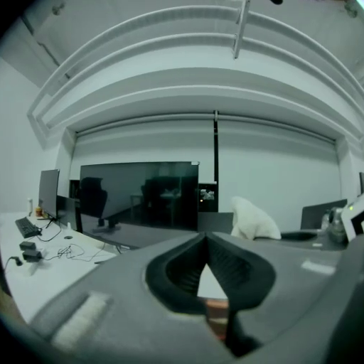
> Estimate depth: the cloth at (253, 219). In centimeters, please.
11.9 cm.
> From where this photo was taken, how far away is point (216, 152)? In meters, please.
0.655 m.
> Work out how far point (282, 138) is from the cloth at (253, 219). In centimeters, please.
88.7 cm.
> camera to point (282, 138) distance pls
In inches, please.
22.3 in.
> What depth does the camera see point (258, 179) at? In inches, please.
23.2 in.
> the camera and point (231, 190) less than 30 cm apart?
No.
